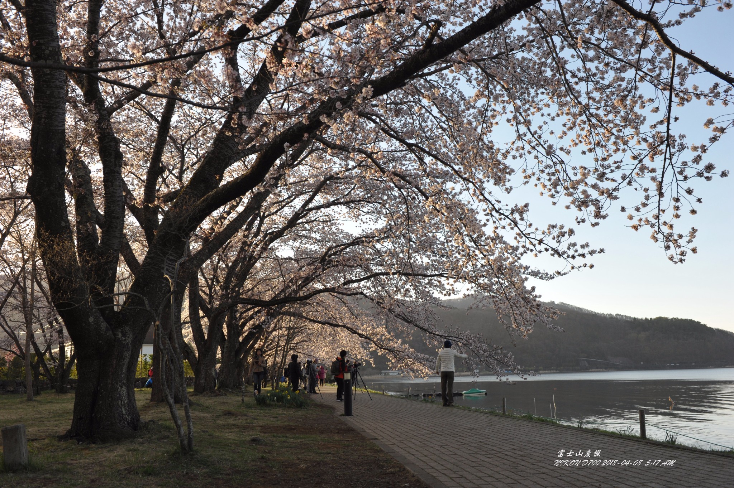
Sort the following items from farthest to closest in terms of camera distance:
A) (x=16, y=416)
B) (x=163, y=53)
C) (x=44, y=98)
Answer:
(x=16, y=416), (x=163, y=53), (x=44, y=98)

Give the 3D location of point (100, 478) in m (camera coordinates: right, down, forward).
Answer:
(-2.67, 2.35, 4.79)

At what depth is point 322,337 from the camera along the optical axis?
36.4 m

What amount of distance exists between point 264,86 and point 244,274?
978cm

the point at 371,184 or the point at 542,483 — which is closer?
the point at 542,483

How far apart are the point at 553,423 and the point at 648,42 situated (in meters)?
6.93

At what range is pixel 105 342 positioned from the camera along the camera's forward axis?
6898mm

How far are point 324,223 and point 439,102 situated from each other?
11.1 meters

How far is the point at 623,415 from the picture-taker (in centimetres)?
2472

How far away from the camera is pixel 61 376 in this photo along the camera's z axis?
68.8 feet

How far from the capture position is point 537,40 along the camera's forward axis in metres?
6.93

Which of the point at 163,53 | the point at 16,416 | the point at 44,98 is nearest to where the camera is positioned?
the point at 44,98

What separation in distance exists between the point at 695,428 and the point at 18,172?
2546 cm

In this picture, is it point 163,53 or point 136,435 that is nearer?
point 136,435

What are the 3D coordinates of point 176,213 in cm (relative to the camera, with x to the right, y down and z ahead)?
(-283, -45, 710)

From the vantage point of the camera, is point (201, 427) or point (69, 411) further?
point (69, 411)

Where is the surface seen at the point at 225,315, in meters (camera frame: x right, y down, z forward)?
(-5.16, 2.60, 17.45)

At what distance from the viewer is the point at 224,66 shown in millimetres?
8180

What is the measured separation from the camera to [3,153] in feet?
31.2

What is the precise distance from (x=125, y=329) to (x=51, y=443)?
1.76 m

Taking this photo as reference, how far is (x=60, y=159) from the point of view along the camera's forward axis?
21.8 feet

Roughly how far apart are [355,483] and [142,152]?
12.2 metres

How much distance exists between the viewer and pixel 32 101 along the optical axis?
7805 millimetres
